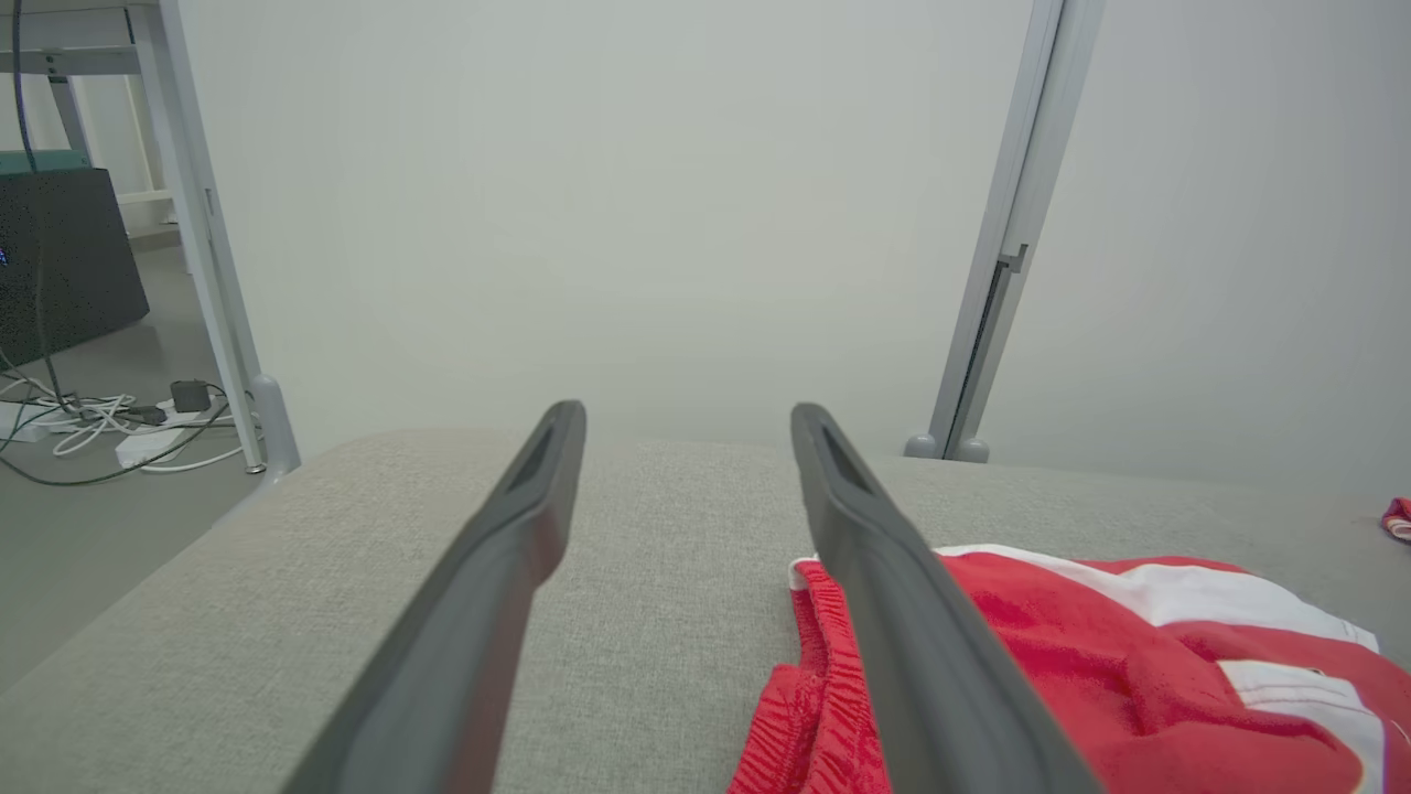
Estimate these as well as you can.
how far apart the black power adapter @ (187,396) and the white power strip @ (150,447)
Close to 14.6 cm.
